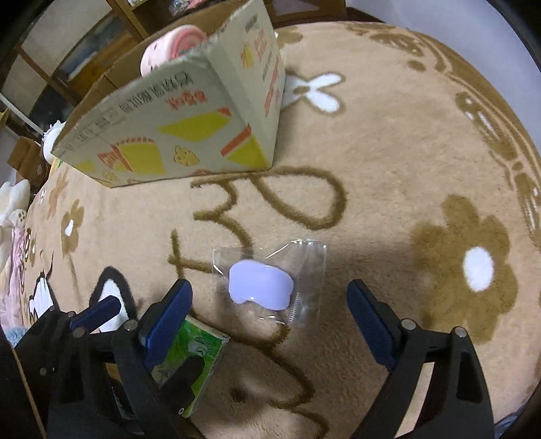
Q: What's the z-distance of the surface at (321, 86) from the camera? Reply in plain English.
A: The z-distance from the camera to the surface at (321, 86) is 6.8 in.
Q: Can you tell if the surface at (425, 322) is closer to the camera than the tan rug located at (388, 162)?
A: yes
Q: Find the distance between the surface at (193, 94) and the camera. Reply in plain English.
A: Looking through the camera, the surface at (193, 94) is about 3.4 in away.
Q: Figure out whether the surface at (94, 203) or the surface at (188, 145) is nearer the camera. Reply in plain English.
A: The surface at (188, 145) and the surface at (94, 203) differ in depth, and the closer of them is the surface at (188, 145).
